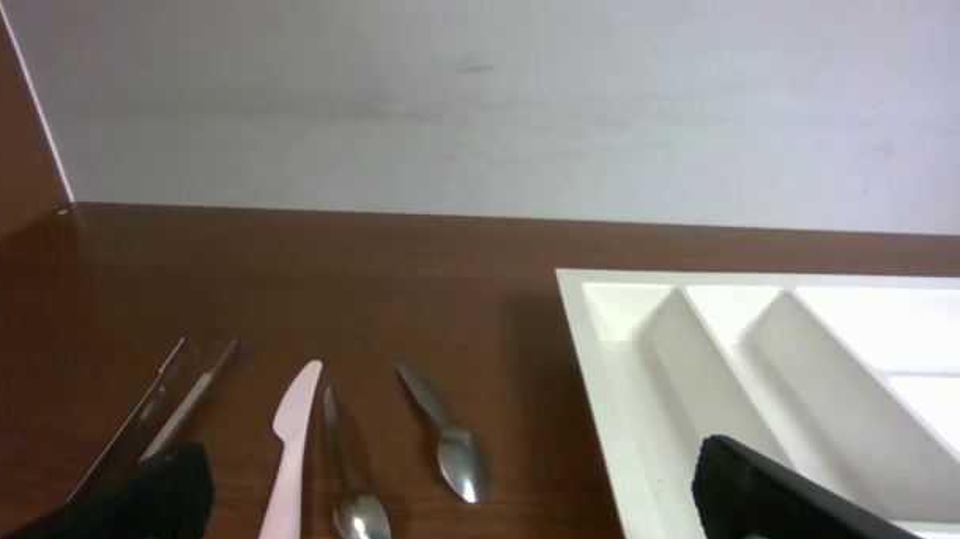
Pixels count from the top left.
Q: If a pointer landed on the knife at pixel (300, 394) when it was meant for the small silver metal spoon at pixel (461, 454), which direction would correct it, right or left?
A: right
Q: Would sliding the knife at pixel (300, 394) rightward in the image start closing the horizontal gap to the small silver metal spoon at pixel (461, 454)?
A: yes
